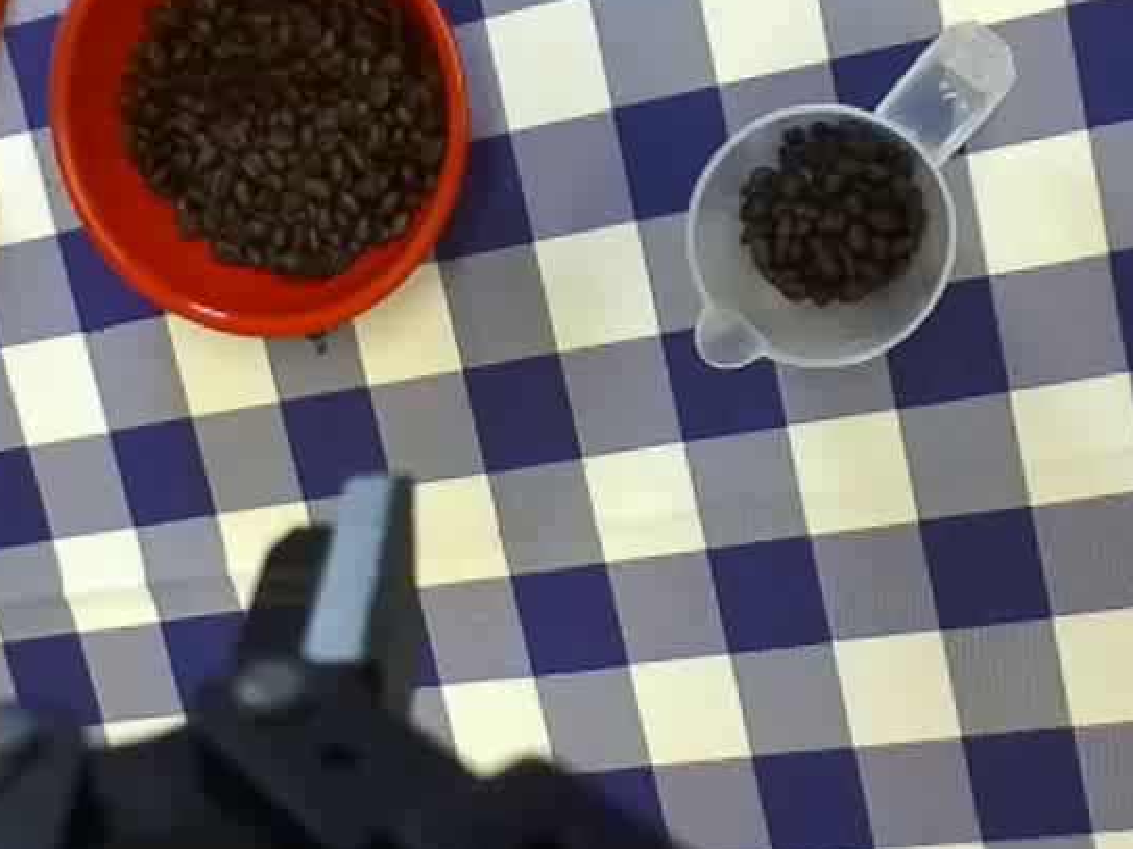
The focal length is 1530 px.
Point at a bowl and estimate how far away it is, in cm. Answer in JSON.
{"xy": [236, 299], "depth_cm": 57.9}
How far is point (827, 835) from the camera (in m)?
0.605
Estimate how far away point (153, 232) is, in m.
0.591
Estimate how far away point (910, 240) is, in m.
0.531
